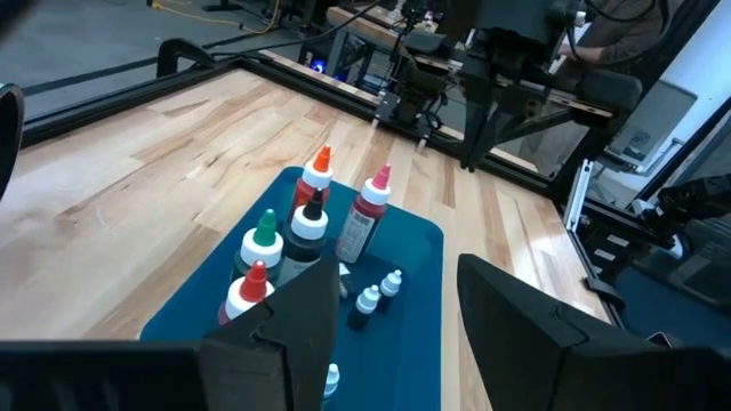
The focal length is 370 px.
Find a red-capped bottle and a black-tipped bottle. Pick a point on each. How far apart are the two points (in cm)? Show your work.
Red-capped bottle: pixel (369, 207), depth ≈ 37.0 cm
Black-tipped bottle: pixel (303, 233), depth ≈ 29.3 cm
Gap across the image ≈ 5.7 cm
Depth gap = 37.0 - 29.3 = 7.7 cm
Total distance = sqrt(gap across the image^2 + depth gap^2) = sqrt(5.7^2 + 7.7^2) = 9.6 cm
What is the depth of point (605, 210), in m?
0.818
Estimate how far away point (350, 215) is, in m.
0.388
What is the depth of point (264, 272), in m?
0.211
